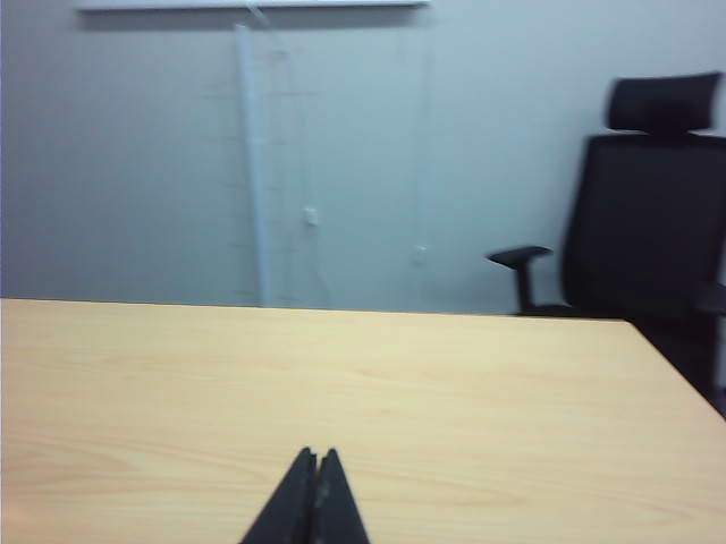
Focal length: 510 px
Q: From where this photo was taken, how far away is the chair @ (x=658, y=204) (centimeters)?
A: 144.5 centimeters.
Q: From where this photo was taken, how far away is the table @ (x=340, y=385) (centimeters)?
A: 54.2 centimeters.
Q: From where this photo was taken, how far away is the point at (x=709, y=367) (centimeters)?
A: 128.5 centimeters.
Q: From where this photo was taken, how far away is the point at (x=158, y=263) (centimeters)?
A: 205.2 centimeters.
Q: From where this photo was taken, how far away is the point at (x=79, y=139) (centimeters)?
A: 192.3 centimeters.
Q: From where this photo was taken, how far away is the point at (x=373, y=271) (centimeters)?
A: 195.6 centimeters.
